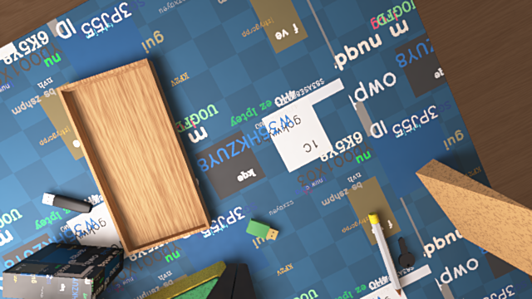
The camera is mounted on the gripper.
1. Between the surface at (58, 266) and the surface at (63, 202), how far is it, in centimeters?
About 7.0 centimeters
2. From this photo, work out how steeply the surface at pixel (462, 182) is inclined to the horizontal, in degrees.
About 90 degrees
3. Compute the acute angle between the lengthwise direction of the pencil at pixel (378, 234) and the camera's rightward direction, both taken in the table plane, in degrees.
About 69 degrees
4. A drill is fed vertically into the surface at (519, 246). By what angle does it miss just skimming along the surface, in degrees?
About 0 degrees
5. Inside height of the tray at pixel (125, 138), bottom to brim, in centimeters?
About 1.2 centimeters
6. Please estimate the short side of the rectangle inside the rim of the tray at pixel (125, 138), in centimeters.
About 9.5 centimeters
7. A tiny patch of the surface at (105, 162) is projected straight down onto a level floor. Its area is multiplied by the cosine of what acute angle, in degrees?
About 0 degrees
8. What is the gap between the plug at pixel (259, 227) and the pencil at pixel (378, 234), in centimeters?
About 11.2 centimeters
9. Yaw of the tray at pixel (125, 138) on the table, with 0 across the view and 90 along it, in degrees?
About 72 degrees
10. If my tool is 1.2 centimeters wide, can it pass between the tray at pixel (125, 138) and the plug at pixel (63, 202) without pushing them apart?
Yes
